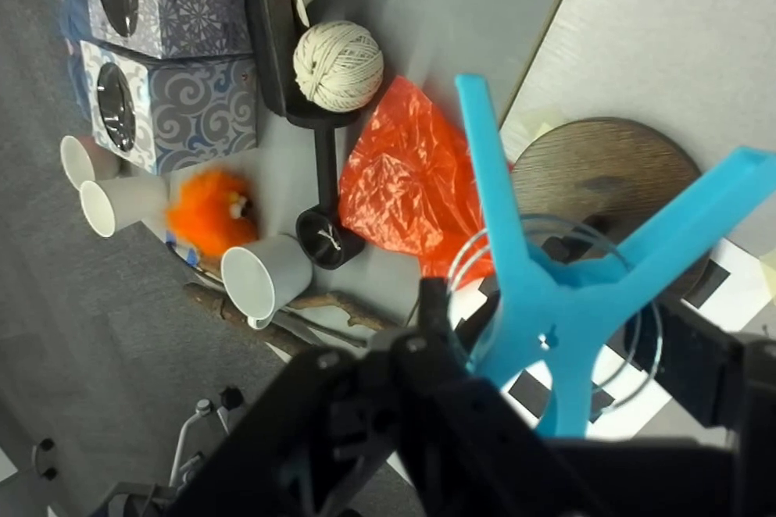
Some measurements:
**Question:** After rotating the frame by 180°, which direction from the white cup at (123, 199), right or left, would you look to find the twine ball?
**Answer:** left

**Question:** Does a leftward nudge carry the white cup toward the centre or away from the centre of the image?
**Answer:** away from the centre

